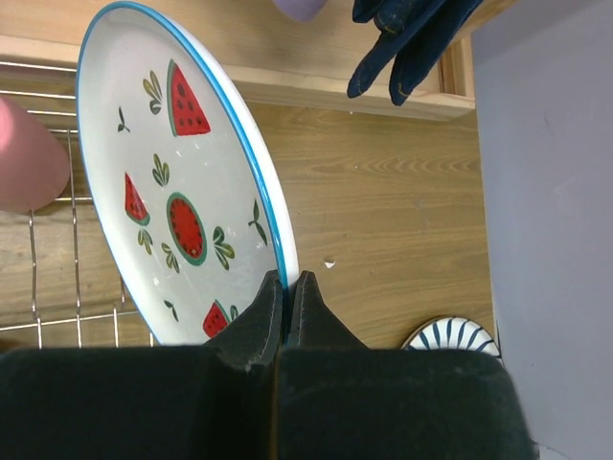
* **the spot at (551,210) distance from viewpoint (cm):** 52.7
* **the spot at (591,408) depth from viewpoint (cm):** 49.8
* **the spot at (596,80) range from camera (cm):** 46.2
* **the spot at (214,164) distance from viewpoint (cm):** 16.7
